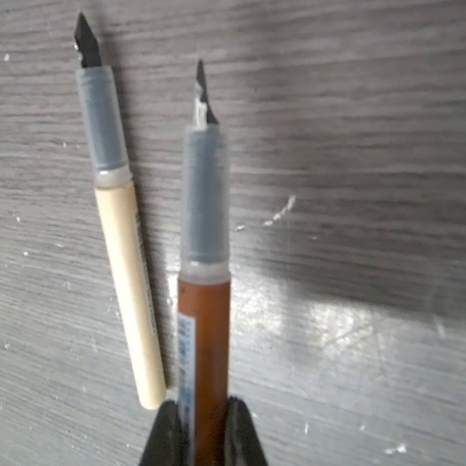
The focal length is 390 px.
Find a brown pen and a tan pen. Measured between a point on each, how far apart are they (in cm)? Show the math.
Brown pen: pixel (197, 400), depth ~ 8.1 cm
Tan pen: pixel (115, 189), depth ~ 12.0 cm
Offset in the image plane ~ 4.8 cm
Depth offset = 12.0 - 8.1 = 3.9 cm
Distance = sqrt(offset in the image plane**2 + depth offset**2) = sqrt(4.8**2 + 3.9**2) = 6.2 cm
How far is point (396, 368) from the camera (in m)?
0.11
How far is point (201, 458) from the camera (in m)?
0.07
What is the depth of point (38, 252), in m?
0.16
